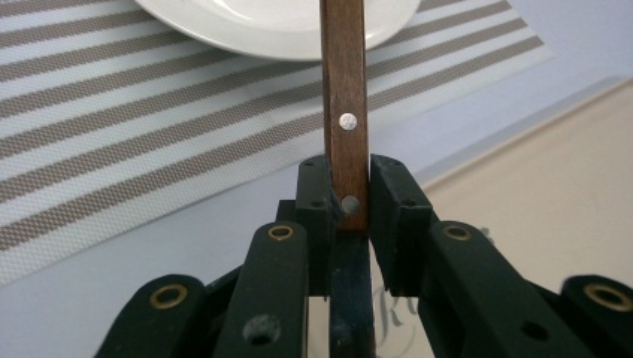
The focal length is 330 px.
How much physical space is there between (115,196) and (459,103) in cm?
22.9

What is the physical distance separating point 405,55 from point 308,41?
0.298ft

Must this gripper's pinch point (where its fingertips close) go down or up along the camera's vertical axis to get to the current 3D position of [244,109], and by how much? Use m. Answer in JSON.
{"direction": "up", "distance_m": 0.044}

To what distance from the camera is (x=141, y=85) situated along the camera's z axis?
0.187m

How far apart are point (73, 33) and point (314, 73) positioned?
14.7cm

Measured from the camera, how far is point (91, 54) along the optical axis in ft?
0.621

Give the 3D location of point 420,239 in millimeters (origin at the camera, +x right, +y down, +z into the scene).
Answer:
(25, 15, 78)

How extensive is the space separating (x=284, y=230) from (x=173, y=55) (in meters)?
0.175

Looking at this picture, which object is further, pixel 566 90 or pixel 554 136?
pixel 566 90

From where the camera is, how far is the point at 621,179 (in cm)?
23.9

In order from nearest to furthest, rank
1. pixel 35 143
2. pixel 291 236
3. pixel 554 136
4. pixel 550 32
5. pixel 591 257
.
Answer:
1. pixel 291 236
2. pixel 35 143
3. pixel 591 257
4. pixel 554 136
5. pixel 550 32

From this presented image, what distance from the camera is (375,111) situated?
0.716 ft

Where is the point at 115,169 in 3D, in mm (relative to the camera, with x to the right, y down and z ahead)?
(-104, -5, 166)

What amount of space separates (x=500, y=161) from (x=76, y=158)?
25.4cm

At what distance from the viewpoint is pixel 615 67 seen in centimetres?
30.0

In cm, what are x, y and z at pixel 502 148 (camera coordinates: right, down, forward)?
(12.7, -2.1, 22.0)

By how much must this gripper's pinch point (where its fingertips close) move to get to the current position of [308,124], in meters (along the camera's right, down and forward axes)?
(-0.015, -0.036, 0.090)

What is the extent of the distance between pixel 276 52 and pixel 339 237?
0.391ft

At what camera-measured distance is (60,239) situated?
0.149 meters

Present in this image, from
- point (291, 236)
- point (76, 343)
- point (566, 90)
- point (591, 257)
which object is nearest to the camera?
point (291, 236)

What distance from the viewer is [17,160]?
15.8 centimetres

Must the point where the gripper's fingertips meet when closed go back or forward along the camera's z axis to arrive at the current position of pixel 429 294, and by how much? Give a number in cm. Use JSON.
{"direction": "back", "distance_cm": 3.7}

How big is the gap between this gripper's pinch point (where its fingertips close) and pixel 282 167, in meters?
0.082

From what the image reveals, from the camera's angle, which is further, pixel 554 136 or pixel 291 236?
pixel 554 136

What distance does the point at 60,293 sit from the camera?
0.462 feet

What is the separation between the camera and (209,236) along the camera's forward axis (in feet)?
0.536
